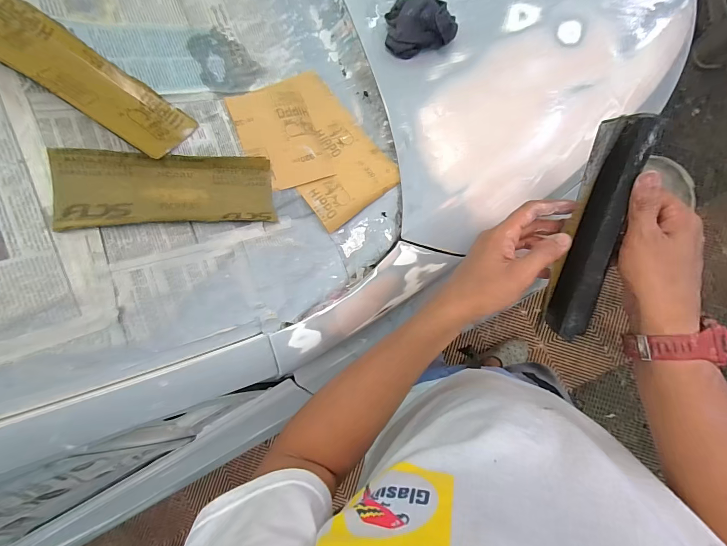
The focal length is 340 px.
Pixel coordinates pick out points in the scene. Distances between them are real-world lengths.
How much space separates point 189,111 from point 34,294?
10.57 inches

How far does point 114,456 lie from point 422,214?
510mm

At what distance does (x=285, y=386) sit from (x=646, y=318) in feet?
1.543

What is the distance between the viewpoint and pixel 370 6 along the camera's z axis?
0.522 metres

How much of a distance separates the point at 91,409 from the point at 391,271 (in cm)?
36.9

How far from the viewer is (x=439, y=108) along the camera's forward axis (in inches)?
20.27

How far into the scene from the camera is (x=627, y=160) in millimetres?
325

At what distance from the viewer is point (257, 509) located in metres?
0.276

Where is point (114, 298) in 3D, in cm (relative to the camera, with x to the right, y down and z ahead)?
(-26.7, 2.7, 36.4)

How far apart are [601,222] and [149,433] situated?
0.597m

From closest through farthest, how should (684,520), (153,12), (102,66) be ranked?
(684,520) → (102,66) → (153,12)

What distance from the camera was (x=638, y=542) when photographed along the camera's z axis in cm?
21.4

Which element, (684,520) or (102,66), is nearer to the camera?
(684,520)

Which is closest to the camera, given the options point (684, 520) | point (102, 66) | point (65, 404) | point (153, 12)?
point (684, 520)

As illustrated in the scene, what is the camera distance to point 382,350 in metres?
0.372

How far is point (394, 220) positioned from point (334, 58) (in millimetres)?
285

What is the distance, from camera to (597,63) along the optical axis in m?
0.554

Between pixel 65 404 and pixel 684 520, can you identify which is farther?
pixel 65 404

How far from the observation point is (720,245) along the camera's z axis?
137.7cm

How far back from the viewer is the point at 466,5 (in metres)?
0.531

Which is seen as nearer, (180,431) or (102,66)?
(102,66)

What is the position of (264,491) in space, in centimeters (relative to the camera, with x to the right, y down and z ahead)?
(-8.5, 18.9, 29.2)

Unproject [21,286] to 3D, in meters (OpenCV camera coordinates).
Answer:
(-0.333, 0.013, 0.330)
